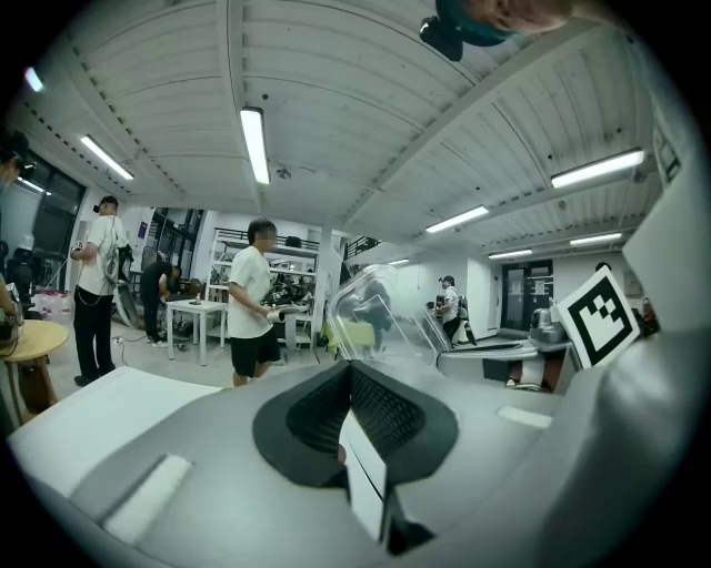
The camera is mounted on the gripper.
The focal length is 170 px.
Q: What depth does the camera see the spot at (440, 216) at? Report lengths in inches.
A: approximately 122.9 in
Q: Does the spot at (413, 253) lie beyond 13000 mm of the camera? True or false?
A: false
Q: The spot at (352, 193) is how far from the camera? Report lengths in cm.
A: approximately 278.5 cm
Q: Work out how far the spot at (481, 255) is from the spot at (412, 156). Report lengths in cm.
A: approximately 429.7 cm
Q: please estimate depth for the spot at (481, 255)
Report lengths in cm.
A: approximately 432.2 cm
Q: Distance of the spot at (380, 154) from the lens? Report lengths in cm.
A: approximately 182.0 cm
